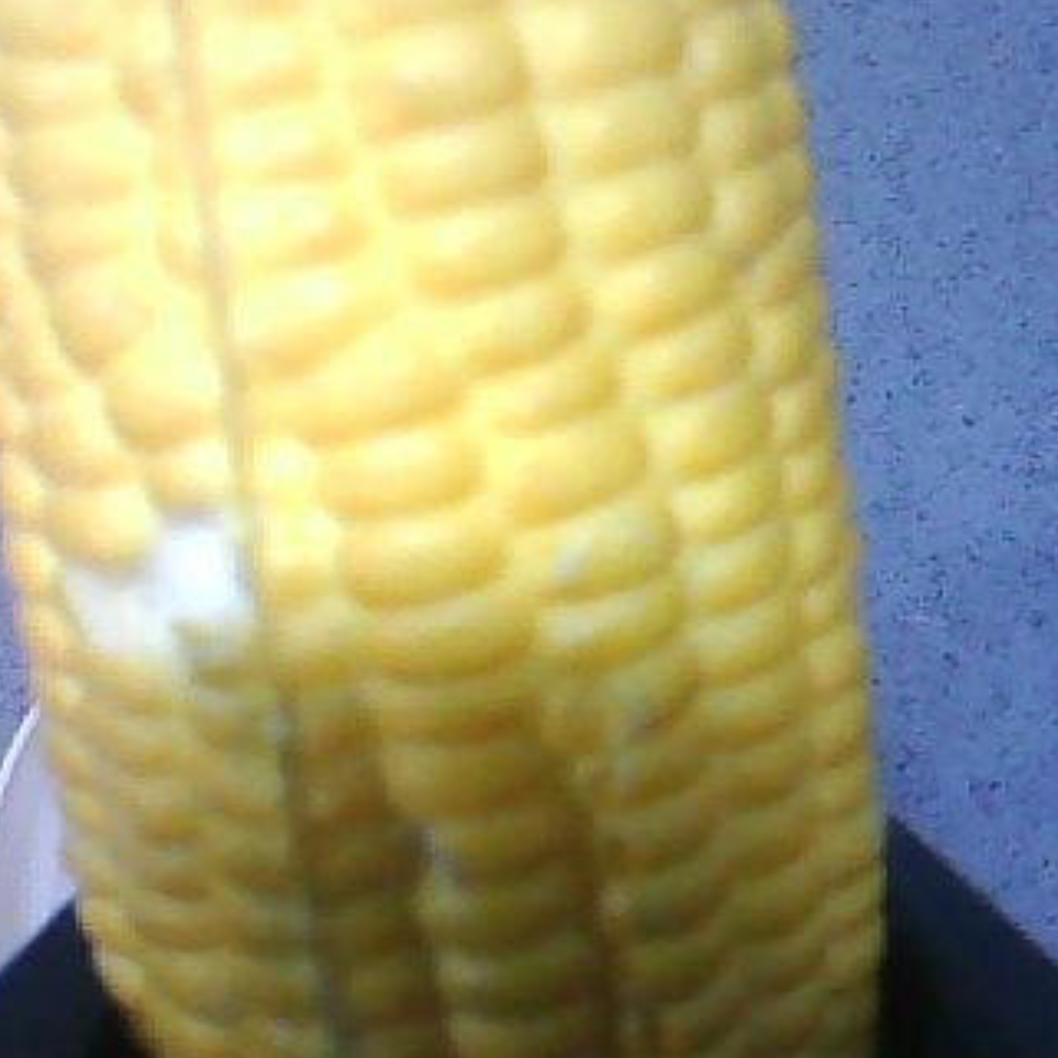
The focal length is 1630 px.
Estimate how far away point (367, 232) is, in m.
0.073
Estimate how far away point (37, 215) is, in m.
0.077
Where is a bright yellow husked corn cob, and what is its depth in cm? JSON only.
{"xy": [377, 126], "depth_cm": 7.2}
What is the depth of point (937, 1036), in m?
0.089
